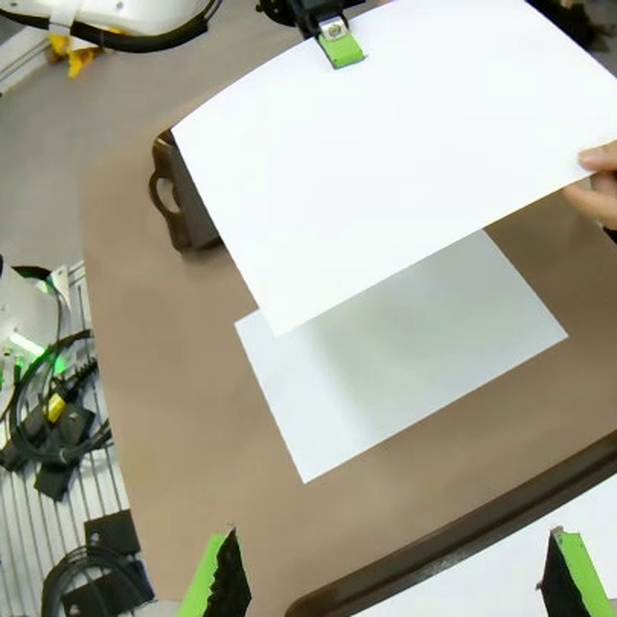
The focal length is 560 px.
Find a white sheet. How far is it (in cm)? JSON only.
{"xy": [381, 361], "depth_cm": 49.1}
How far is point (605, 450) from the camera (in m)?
0.411
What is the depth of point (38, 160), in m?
2.212
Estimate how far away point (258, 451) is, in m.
0.486
